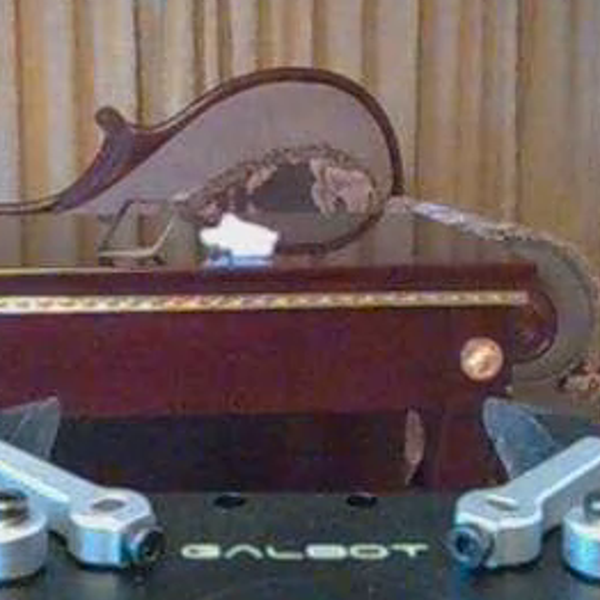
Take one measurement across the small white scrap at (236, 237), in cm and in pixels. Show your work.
True size ≈ 7.3 cm
Opposite edges: (209, 226), (271, 251)
Size in pixels = √((271 − 209)² + (251 − 226)²) = 67 px
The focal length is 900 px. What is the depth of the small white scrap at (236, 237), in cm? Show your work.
Distance = focal length × true size ÷ size in pixels = 900 × 7.3 ÷ 67 = 98.1 cm
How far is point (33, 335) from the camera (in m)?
0.876
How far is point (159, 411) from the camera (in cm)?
90.0
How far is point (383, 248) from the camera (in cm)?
98.6
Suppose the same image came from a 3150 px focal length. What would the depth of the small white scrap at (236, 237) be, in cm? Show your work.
Distance = focal length × true size ÷ size in pixels = 3150 × 7.3 ÷ 67 = 343.2 cm
